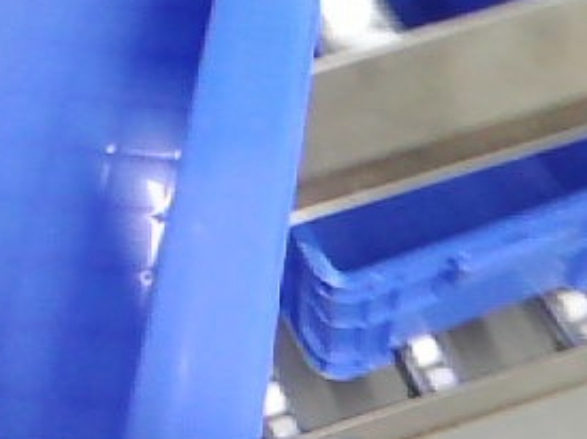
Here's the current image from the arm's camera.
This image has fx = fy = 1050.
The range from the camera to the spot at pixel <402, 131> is 0.463 meters.
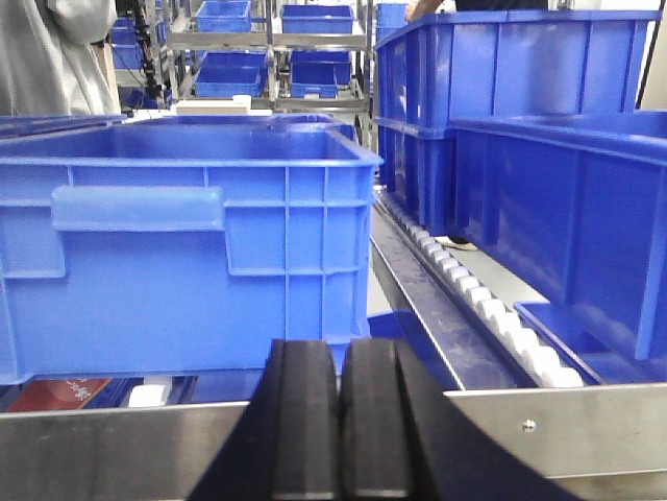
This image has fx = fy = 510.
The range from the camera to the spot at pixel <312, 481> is 0.071 meters.
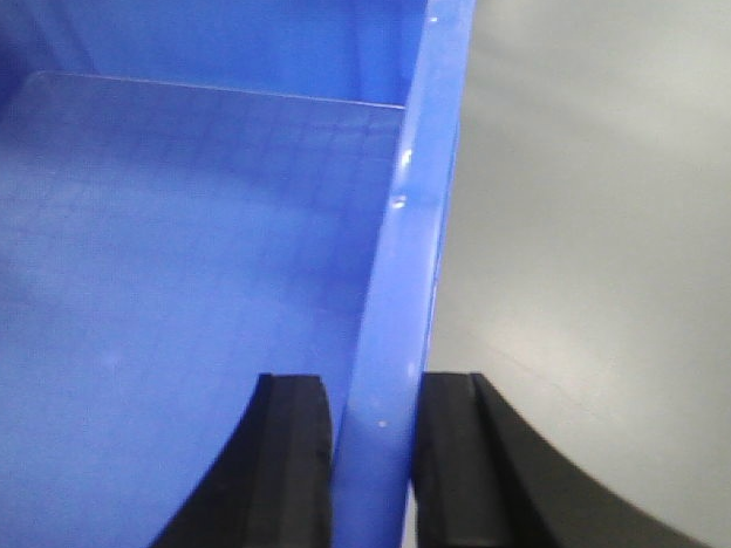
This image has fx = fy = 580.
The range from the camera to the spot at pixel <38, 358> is 0.314 meters.
